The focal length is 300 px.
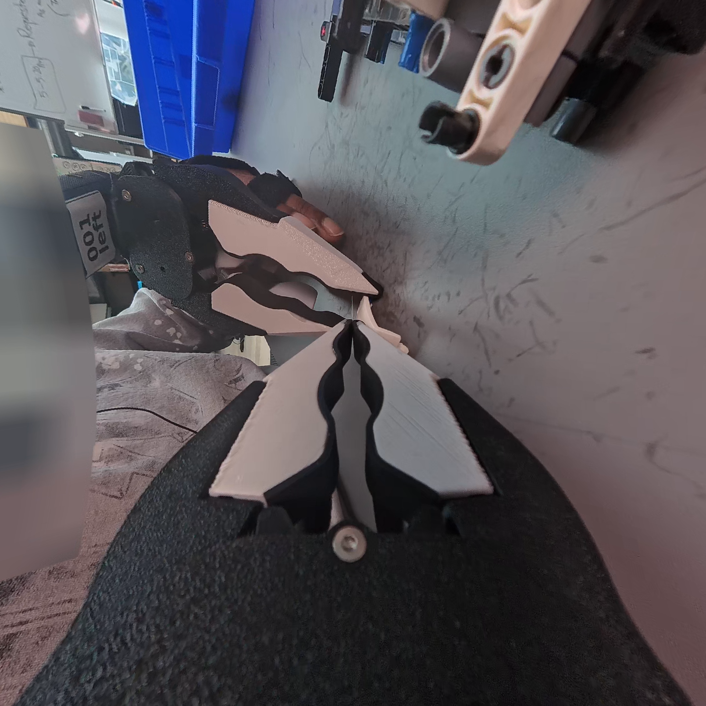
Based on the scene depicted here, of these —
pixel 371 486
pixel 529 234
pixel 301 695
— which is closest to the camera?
pixel 301 695

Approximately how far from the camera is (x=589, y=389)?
90 mm

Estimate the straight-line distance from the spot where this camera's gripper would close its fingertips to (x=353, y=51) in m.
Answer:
0.152

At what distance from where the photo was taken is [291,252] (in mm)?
159

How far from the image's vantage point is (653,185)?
0.240 ft

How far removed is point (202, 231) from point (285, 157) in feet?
0.458

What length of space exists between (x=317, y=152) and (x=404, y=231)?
118mm

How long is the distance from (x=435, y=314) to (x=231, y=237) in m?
0.118

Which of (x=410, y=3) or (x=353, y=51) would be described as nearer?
(x=410, y=3)

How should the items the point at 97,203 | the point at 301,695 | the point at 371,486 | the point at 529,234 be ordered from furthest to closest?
1. the point at 97,203
2. the point at 529,234
3. the point at 371,486
4. the point at 301,695

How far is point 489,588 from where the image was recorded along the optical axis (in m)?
0.047

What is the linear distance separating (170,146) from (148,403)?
350 millimetres

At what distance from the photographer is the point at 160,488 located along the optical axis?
0.211 ft

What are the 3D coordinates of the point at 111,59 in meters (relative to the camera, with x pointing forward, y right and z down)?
(1.974, -1.611, -1.959)

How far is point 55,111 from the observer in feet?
5.375

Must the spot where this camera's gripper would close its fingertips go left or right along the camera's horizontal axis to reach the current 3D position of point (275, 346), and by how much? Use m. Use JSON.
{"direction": "left", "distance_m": 0.094}

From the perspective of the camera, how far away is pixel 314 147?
0.216m

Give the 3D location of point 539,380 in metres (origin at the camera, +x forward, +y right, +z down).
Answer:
(0.102, 0.064, 0.009)

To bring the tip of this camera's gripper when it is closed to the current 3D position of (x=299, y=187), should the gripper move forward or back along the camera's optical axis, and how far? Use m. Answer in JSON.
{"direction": "forward", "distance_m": 0.094}

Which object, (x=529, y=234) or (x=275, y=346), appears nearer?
(x=529, y=234)

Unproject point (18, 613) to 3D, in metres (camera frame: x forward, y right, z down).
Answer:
(0.171, -0.194, 0.151)

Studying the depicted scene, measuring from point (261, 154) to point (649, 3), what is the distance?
35.2 centimetres

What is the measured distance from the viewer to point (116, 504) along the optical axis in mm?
204

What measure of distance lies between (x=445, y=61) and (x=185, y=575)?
97mm

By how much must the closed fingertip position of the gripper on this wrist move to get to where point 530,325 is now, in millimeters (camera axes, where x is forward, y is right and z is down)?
(-50, 61, 5)

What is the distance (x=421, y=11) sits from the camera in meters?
0.058

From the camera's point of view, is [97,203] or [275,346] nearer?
[97,203]
